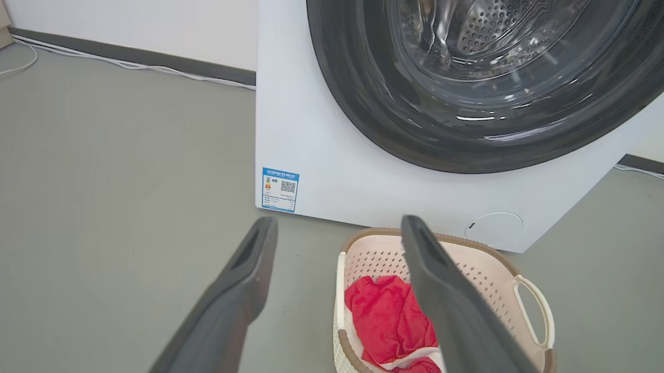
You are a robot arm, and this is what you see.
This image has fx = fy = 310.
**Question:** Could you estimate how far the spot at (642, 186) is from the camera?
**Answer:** about 98.3 cm

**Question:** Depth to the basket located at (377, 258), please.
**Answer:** about 54.0 cm

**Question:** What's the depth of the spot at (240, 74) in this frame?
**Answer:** about 103.8 cm

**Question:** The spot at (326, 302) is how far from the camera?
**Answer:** about 54.7 cm

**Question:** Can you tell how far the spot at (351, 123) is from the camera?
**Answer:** about 48.4 cm

